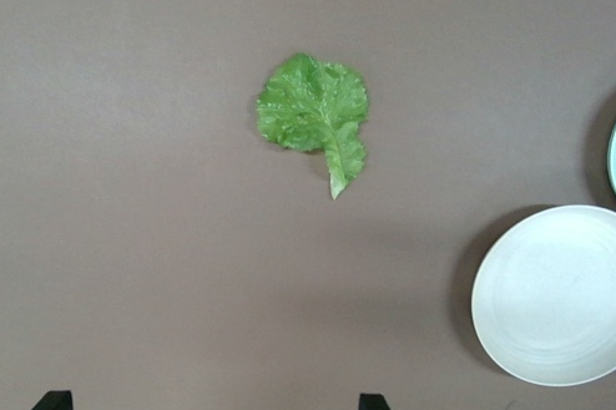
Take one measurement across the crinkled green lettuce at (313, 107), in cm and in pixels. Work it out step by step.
True span ≈ 14.5 cm
Edges: (274, 73), (366, 153)
Span in the image = √((366 - 274)² + (153 - 73)²) = 122 px
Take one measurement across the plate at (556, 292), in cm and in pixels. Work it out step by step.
True span ≈ 21.9 cm
Edges: (556, 208), (556, 385)
Span in the image = 385 - 208 = 177 px
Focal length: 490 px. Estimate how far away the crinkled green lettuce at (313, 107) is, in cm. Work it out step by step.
Distance = focal length × true span / span in the image = 490 × 14.5 / 122 = 58.2 cm
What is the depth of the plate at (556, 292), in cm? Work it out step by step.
Distance = focal length × true span / span in the image = 490 × 21.9 / 177 = 60.6 cm
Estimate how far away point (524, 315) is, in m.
0.598
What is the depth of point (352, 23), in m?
0.558
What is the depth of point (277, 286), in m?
0.611
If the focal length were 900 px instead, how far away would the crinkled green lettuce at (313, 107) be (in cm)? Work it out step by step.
Distance = focal length × true span / span in the image = 900 × 14.5 / 122 = 107.0 cm
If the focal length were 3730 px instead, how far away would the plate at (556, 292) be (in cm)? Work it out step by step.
Distance = focal length × true span / span in the image = 3730 × 21.9 / 177 = 461.5 cm
